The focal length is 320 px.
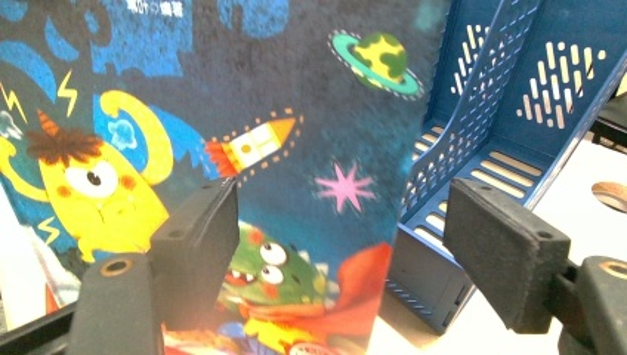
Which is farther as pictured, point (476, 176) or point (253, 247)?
point (476, 176)

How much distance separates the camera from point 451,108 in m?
0.429

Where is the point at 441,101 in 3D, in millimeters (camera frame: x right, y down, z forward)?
(173, -102, 433)

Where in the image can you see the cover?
(258,111)

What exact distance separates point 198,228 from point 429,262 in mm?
180

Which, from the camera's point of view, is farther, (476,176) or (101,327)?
(476,176)

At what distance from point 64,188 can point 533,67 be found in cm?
41.3

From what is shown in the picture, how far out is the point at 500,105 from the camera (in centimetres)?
37.0

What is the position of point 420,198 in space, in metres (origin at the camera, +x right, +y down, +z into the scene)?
(0.108, 0.022, 0.322)

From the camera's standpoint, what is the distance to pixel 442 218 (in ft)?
1.081

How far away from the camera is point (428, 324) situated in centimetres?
25.4

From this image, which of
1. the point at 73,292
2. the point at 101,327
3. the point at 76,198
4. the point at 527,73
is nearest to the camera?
the point at 101,327

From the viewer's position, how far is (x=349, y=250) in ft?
0.472

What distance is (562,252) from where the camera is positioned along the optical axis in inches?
2.60

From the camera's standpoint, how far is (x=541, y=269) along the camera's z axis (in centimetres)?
6.7

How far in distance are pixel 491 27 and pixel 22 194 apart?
340 millimetres

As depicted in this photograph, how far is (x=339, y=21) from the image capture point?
10.6cm

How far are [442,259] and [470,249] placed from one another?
122mm
